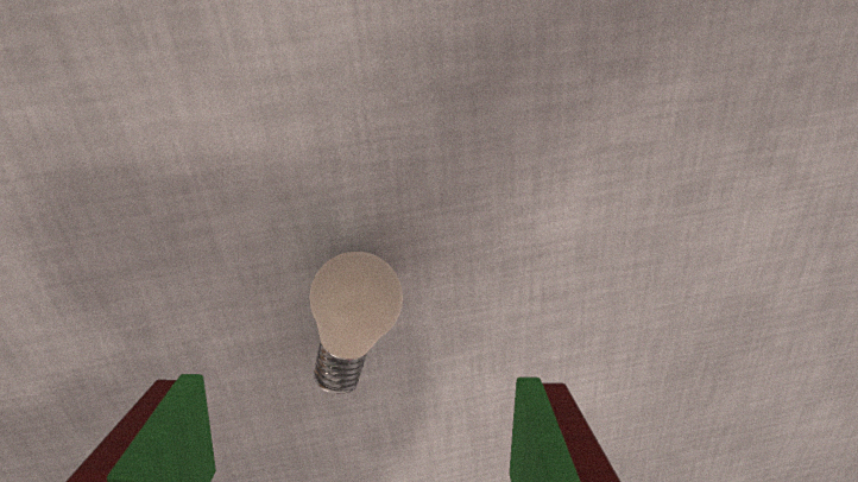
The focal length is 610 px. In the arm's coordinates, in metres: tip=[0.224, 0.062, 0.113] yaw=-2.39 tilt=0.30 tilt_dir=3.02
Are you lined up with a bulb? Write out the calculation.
Bulb: pixel (352, 315)
Where the gripper would land: (341, 306)
Offset right in the image ≈ 0.003 m
Offset up in the image ≈ -0.001 m
Image right, in the arm's axes = (cos(yaw), sin(yaw)) = (cos(-2.39), sin(-2.39)) = (-0.731, -0.683)
Image up, in the arm's axes = (-sin(yaw), cos(yaw)) = (0.683, -0.731)
Move = offset right * image right + offset up * image up = 0.003 * (-0.731, -0.683) + (-0.001) * (0.683, -0.731) = (-0.003, -0.001) m
New position = tip + move = (0.224, 0.062) + (-0.003, -0.001) = (0.221, 0.061) m
Distance to move = sqrt((-0.003)^2 + (-0.001)^2) = 0.003 m
Lined up (within 0.02 m)? 0.003 < 0.02, so yes
